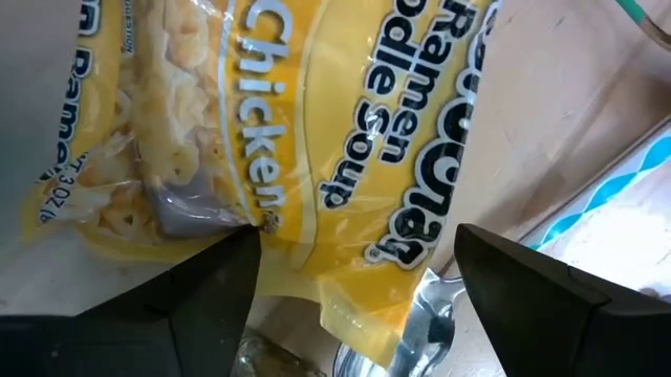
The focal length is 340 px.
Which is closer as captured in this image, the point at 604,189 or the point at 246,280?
the point at 246,280

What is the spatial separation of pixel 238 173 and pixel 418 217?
48 mm

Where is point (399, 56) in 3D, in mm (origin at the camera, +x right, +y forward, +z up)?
(16, 81, 31)

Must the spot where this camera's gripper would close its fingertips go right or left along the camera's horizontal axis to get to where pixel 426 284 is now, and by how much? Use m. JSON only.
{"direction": "right", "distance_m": 0.025}

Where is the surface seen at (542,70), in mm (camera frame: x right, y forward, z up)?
(88, 142, 49)

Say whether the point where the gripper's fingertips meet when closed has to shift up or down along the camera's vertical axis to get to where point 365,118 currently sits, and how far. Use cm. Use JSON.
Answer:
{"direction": "up", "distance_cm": 3.5}

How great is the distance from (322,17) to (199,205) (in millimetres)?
57

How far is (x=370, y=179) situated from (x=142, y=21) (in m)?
0.066

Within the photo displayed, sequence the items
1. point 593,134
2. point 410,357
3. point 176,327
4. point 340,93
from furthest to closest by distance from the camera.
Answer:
1. point 593,134
2. point 410,357
3. point 340,93
4. point 176,327

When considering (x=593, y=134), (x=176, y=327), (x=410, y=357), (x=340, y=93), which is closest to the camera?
(x=176, y=327)

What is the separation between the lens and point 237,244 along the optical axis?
90 mm

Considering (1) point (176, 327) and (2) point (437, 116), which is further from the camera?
(2) point (437, 116)

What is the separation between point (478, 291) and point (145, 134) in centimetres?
9.7

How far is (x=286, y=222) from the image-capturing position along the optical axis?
9.4cm

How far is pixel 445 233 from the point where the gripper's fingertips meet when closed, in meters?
0.042

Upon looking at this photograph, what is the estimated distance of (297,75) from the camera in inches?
3.18

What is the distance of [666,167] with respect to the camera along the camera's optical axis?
0.165 meters

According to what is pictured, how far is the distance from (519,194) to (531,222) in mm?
14

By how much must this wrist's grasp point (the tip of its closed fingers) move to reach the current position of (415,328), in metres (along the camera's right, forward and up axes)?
(0.020, 0.020, -0.035)

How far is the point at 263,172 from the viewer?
0.088 meters

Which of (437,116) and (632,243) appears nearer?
(437,116)

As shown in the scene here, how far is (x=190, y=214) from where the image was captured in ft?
0.304

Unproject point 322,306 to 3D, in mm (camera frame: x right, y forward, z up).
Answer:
(-3, 100, -35)

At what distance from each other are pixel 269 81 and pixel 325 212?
3.6 centimetres

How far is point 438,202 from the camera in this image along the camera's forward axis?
8.8 cm

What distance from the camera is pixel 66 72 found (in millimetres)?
101

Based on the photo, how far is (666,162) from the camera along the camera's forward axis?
0.164m
